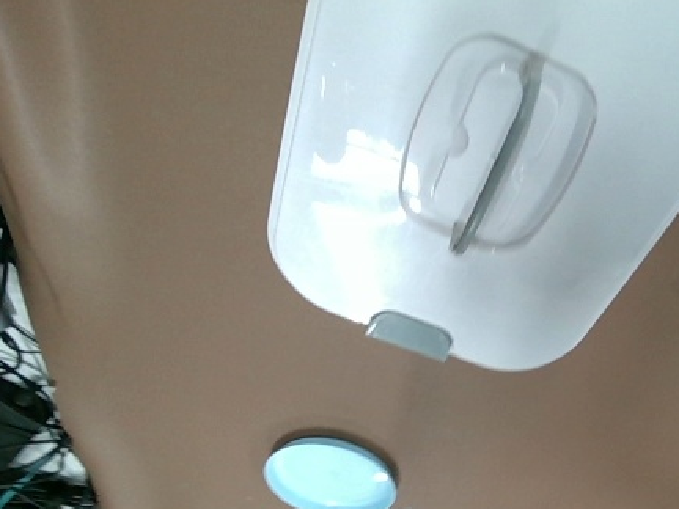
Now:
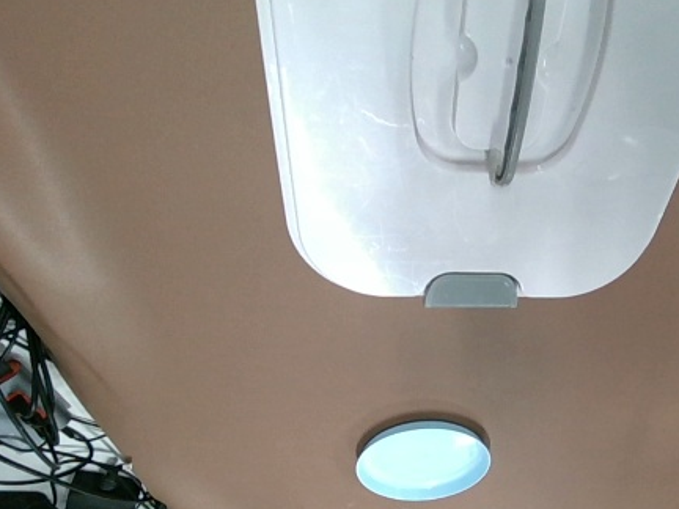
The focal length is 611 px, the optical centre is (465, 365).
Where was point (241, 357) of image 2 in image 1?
[194, 324]
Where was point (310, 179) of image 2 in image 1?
[298, 192]
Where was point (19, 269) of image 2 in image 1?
[18, 174]
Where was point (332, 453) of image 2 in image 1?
[249, 443]
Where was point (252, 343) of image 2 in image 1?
[209, 315]
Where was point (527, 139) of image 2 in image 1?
[489, 223]
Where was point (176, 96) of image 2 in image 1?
[218, 81]
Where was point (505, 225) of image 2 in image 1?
[454, 288]
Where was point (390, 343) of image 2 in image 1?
[335, 358]
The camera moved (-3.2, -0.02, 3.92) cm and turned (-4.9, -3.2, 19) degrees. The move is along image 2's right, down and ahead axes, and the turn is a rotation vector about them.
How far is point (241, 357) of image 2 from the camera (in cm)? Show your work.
Match in image 1: (194, 324)
Lens distortion: small
With the camera's turn undone = (194, 324) rotated by (4.9, 3.2, -19) degrees = (225, 357)
Disparity in x = 225 - 241 = -16 px
Pixels from centre = 225 - 465 = -240 px
Depth = (focal length * move right - pixels from centre * move ahead) / disparity = (611 * (-3.2) - (-240) * 3.92) / (-16) = (-1955.2 - (-940.8)) / (-16) = -1014.4 / (-16) = 63.4 cm
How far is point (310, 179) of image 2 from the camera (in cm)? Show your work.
Match in image 1: (298, 192)
Lens distortion: small
With the camera's turn undone = (298, 192) rotated by (4.9, 3.2, -19) degrees = (274, 198)
Disparity in x = 274 - 310 = -36 px
Pixels from centre = 274 - 465 = -191 px
Depth = (focal length * move right - pixels from centre * move ahead) / disparity = (611 * (-3.2) - (-191) * 3.92) / (-36) = (-1955.2 - (-748.72)) / (-36) = -1206.48 / (-36) = 33.5 cm
